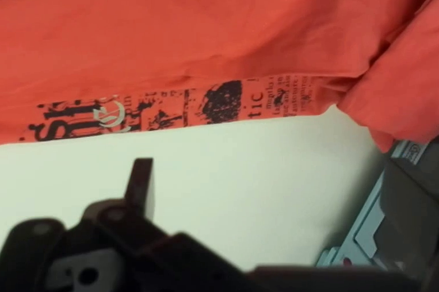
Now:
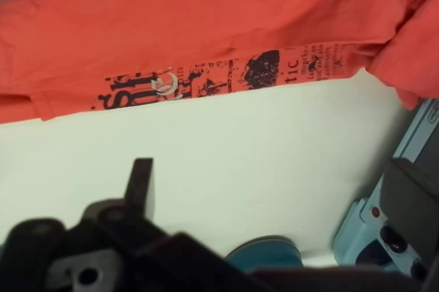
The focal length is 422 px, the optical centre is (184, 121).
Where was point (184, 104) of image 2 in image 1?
[133, 138]
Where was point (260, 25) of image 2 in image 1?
[219, 51]
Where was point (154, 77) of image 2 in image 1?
[97, 105]
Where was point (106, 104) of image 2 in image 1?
[38, 136]
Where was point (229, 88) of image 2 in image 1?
[185, 122]
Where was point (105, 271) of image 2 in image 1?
on the gripper
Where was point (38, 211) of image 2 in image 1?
out of view
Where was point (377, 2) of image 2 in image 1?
[349, 31]
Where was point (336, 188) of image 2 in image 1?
[305, 236]
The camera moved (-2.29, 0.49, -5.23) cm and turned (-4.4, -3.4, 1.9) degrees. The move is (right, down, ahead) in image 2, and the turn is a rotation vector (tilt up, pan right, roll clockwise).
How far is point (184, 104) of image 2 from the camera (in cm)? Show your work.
In image 1: (133, 138)
Lens distortion: small
With the camera's turn undone = (133, 138) rotated by (4.4, 3.4, -1.9) degrees = (158, 107)
Shift in x = 158 - 184 = -26 px
Pixels from centre = 158 - 184 = -26 px
Depth = (focal length * move right - pixels from centre * move ahead) / shift = (422 * (-2.29) - (-26) * (-5.23)) / (-26) = (-966.38 - 135.98) / (-26) = -1102.36 / (-26) = 42.4 cm
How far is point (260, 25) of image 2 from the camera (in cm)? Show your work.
In image 1: (219, 51)
Lens distortion: small
With the camera's turn undone = (219, 51) rotated by (4.4, 3.4, -1.9) degrees = (242, 15)
Shift in x = 242 - 260 = -18 px
Pixels from centre = 242 - 184 = 58 px
Depth = (focal length * move right - pixels from centre * move ahead) / shift = (422 * (-2.29) - 58 * (-5.23)) / (-18) = (-966.38 - (-303.34)) / (-18) = -663.04 / (-18) = 36.8 cm
